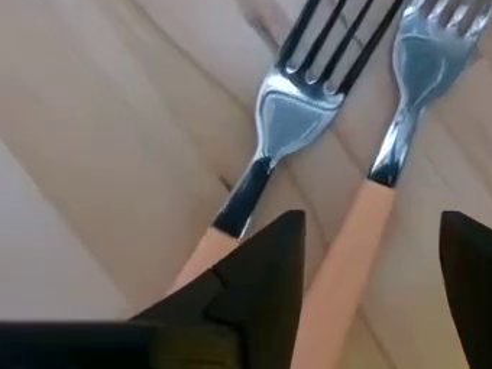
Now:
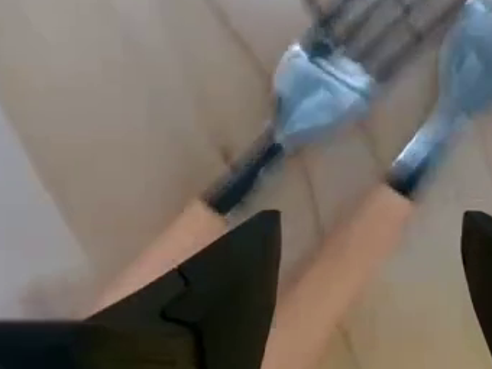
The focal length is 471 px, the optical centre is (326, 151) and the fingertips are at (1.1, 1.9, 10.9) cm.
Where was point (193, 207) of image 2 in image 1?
[209, 234]
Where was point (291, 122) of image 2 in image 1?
[275, 143]
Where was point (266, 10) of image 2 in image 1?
[234, 55]
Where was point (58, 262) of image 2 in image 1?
[96, 300]
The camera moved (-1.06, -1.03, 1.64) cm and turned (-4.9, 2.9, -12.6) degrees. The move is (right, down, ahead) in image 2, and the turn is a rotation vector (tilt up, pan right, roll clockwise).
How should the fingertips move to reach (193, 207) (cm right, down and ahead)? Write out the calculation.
Same point in image 1: (209, 234)
Lens distortion: small
Without the rotation = (209, 234) rotated by (4.9, -2.9, 12.6) degrees = (174, 164)
Shift in y = 164 - 207 = -43 px
Pixels from centre = 164 - 151 = 13 px
Depth = (focal length * move down - pixels from centre * move ahead) / shift = (471 * (-1.03) - 13 * 1.64) / (-43) = (-485.13 - 21.32) / (-43) = -506.45 / (-43) = 11.8 cm
Right of the camera = (x - centre x) * depth / focal length = (193 - 326) * 11.8 / 471 = -3.3 cm
Down from the camera = (y - centre y) * depth / focal length = (207 - 151) * 11.8 / 471 = 1.4 cm
Offset = (right, down, depth) - fingertips = (-3.3, 1.4, 11.8) - (1.1, 1.9, 10.9) = (-4.4, -0.5, 0.9) cm
Would closing now pinch that exact spot? maybe
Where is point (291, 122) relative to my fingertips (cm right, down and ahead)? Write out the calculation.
Same point in image 1: (275, 143)
Lens distortion: small
Without the rotation = (275, 143) rotated by (4.9, -2.9, 12.6) degrees = (258, 89)
Shift in x = 258 - 291 = -33 px
Pixels from centre = 258 - 326 = -68 px
Depth = (focal length * move right - pixels from centre * move ahead) / shift = (471 * (-1.06) - (-68) * 1.64) / (-33) = (-499.26 - (-111.52)) / (-33) = -387.74 / (-33) = 11.7 cm
Right of the camera = (x - centre x) * depth / focal length = (291 - 326) * 11.7 / 471 = -0.9 cm
Down from the camera = (y - centre y) * depth / focal length = (122 - 151) * 11.7 / 471 = -0.7 cm
Offset = (right, down, depth) - fingertips = (-0.9, -0.7, 11.7) - (1.1, 1.9, 10.9) = (-2.0, -2.6, 0.8) cm
Would closing now pinch that exact spot? no
